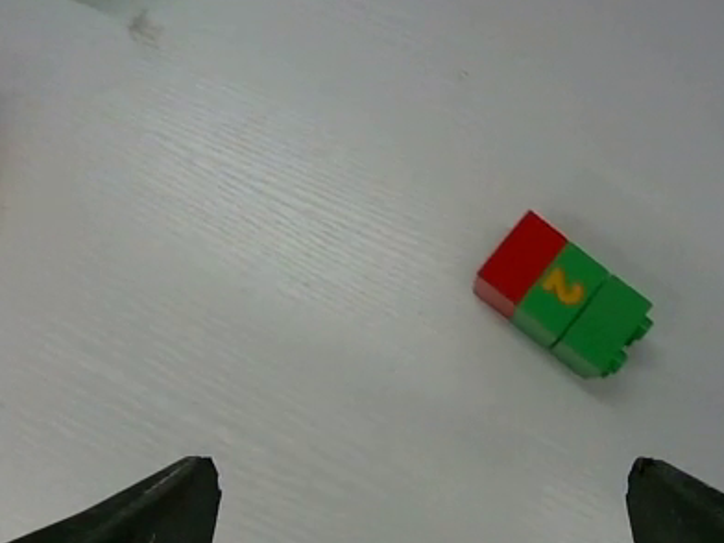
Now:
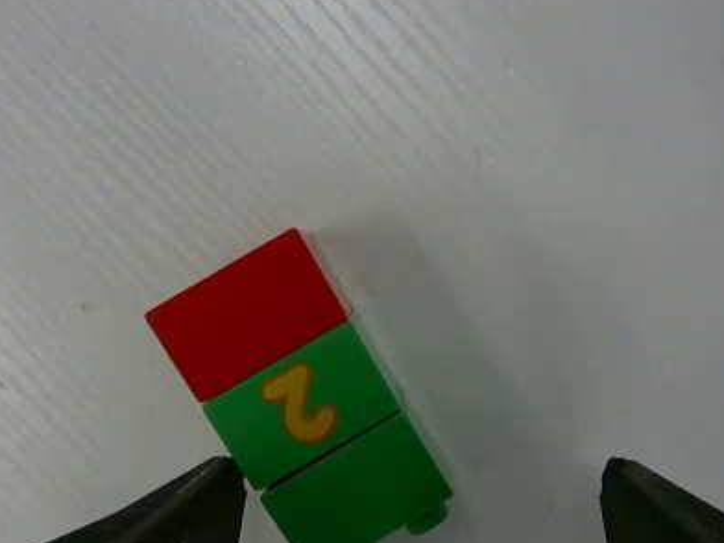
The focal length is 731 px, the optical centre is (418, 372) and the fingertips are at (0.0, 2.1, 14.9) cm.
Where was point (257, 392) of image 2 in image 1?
[541, 288]
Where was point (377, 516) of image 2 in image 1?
[619, 331]
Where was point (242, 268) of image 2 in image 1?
[513, 234]
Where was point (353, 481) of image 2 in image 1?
[601, 317]
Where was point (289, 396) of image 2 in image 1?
[556, 285]
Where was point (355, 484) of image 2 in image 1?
[603, 318]
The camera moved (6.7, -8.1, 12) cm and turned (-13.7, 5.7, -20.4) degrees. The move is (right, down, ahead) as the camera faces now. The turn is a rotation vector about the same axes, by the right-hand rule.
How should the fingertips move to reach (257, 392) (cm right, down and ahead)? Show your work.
Same point in image 1: (541, 288)
Lens distortion: small
Without the rotation = (541, 288) rotated by (13.7, -5.7, 20.4) degrees = (527, 147)
Shift in x = 527 - 257 = 270 px
Pixels from centre = 527 - 418 = 109 px
Depth = (focal length * move right - pixels from centre * move ahead) / shift = (731 * 6.7 - 109 * 12) / 270 = (4897.7 - 1308) / 270 = 3589.7 / 270 = 13.3 cm
Right of the camera = (x - centre x) * depth / focal length = (257 - 418) * 13.3 / 731 = -2.9 cm
Down from the camera = (y - centre y) * depth / focal length = (392 - 372) * 13.3 / 731 = 0.4 cm
From the fingertips = (right, down, depth) - fingertips = (-2.9, 0.4, 13.3) - (0.0, 2.1, 14.9) = (-2.9, -1.7, -1.6) cm
Would closing now pinch that exact spot? no
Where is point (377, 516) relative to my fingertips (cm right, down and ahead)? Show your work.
Same point in image 1: (619, 331)
Lens distortion: small
Without the rotation = (619, 331) rotated by (13.7, -5.7, 20.4) degrees = (581, 219)
Shift in y = 219 - 516 = -297 px
Pixels from centre = 219 - 372 = -153 px
Depth = (focal length * move down - pixels from centre * move ahead) / shift = (731 * (-8.1) - (-153) * 12) / (-297) = (-5921.1 - (-1836)) / (-297) = -4085.1 / (-297) = 13.8 cm
Right of the camera = (x - centre x) * depth / focal length = (377 - 418) * 13.8 / 731 = -0.8 cm
Down from the camera = (y - centre y) * depth / focal length = (516 - 372) * 13.8 / 731 = 2.7 cm
From the fingertips = (right, down, depth) - fingertips = (-0.8, 2.7, 13.8) - (0.0, 2.1, 14.9) = (-0.8, 0.6, -1.1) cm
Would closing now pinch that exact spot? yes
